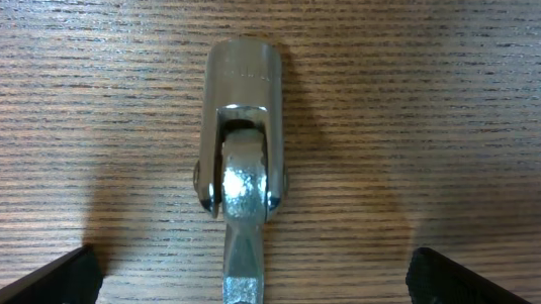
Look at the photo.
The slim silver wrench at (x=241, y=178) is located 47 mm from the end effector's fingertips.
